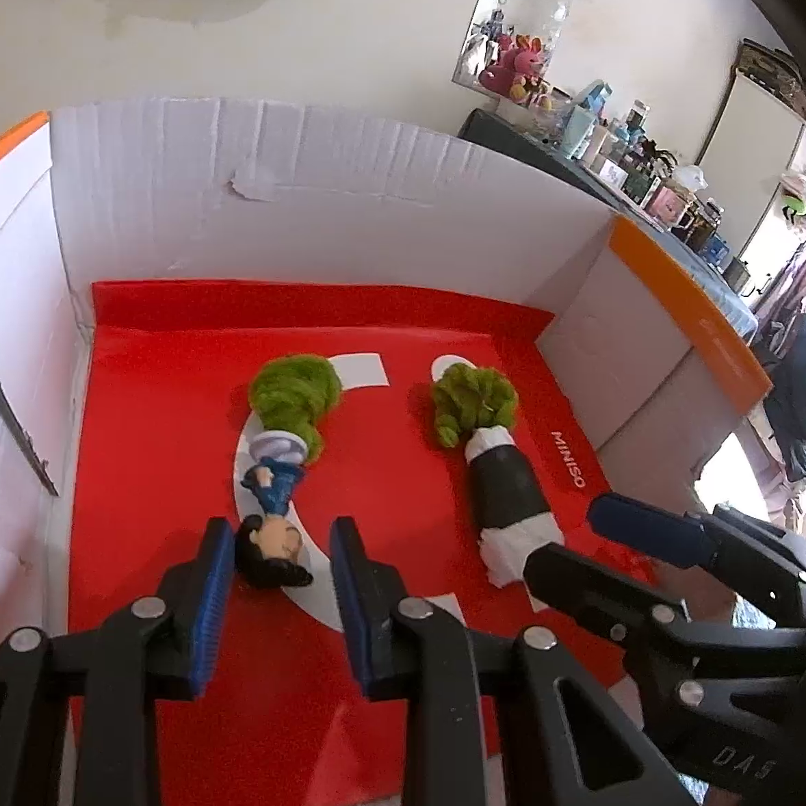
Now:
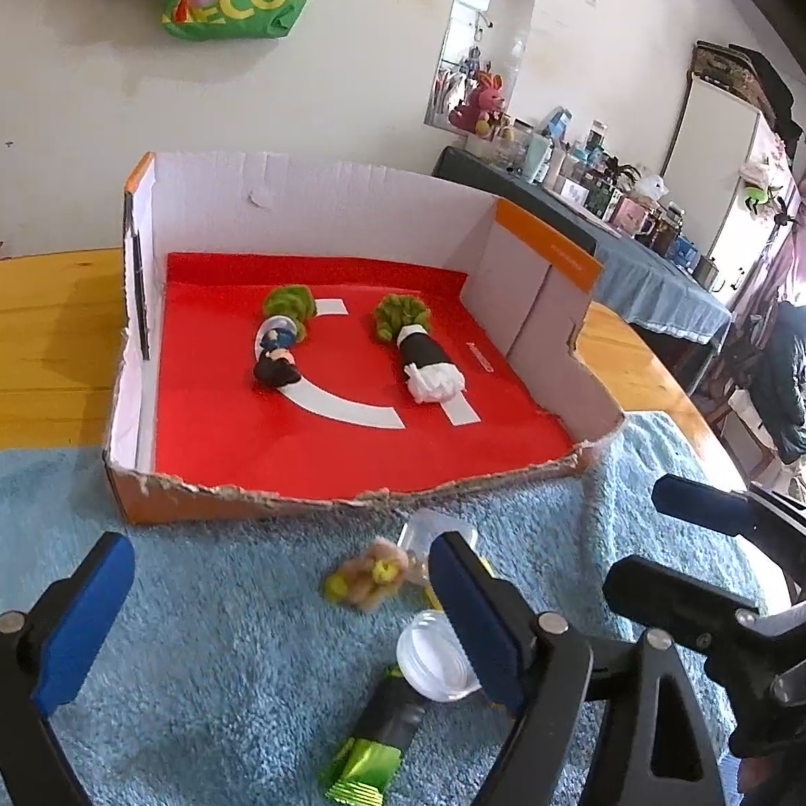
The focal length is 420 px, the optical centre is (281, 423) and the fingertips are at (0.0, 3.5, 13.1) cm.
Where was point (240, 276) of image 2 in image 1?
[217, 316]
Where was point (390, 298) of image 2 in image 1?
[461, 372]
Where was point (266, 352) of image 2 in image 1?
[253, 521]
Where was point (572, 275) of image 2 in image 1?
[724, 379]
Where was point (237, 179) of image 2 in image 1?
[207, 149]
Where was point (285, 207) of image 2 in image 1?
[295, 200]
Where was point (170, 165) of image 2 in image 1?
[79, 127]
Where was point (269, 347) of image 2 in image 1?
[258, 507]
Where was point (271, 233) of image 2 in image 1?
[268, 245]
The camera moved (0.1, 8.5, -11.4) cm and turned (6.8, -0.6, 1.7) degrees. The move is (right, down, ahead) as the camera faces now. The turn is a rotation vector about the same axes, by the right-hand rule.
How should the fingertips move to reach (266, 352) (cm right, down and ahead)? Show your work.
Same point in image 1: (253, 521)
Lens distortion: small
Without the rotation = (253, 521) rotated by (-6.8, 0.6, -1.7) degrees = (260, 576)
Shift in y = 576 - 352 = 224 px
Pixels from centre = 576 - 423 = 153 px
Depth = (focal length * move down - pixels from centre * move ahead) / shift = (420 * 8.5 - 153 * (-11.4)) / 224 = (3570 - (-1744.2)) / 224 = 5314.2 / 224 = 23.7 cm
Right of the camera = (x - centre x) * depth / focal length = (266 - 281) * 23.7 / 420 = -0.8 cm
Down from the camera = (y - centre y) * depth / focal length = (352 - 423) * 23.7 / 420 = -4.0 cm
From the fingertips = (right, down, depth) - fingertips = (-0.8, -4.0, 23.7) - (0.0, 3.5, 13.1) = (-0.8, -7.5, 10.6) cm
Is that point where the fingertips would close? no
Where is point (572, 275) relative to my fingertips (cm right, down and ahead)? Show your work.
Same point in image 1: (724, 379)
Lens distortion: too large to triangulate
Depth ≈ 21.8 cm
Right of the camera ≈ 19.4 cm
Down from the camera ≈ -9.8 cm
From the fingertips = (right, down, depth) - fingertips = (19.4, -9.8, 21.8) - (0.0, 3.5, 13.1) = (19.4, -13.3, 8.7) cm
Is that point where the fingertips would close? no
